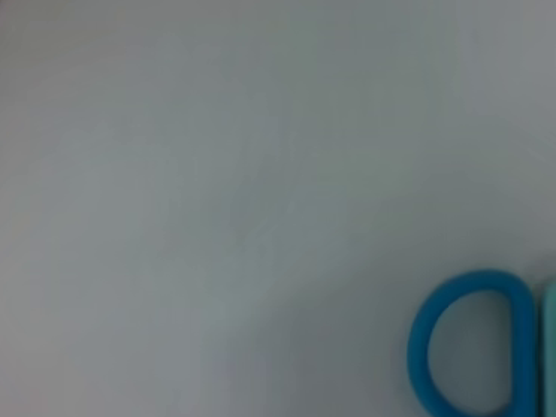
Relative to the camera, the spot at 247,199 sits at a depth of eight inches.
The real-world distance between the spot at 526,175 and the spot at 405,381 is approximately two inches.
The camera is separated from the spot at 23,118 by eight inches.
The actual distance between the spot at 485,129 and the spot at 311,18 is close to two inches.
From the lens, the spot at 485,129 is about eight inches away.
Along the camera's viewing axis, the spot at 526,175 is eight inches out.
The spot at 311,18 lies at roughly eight inches from the camera.
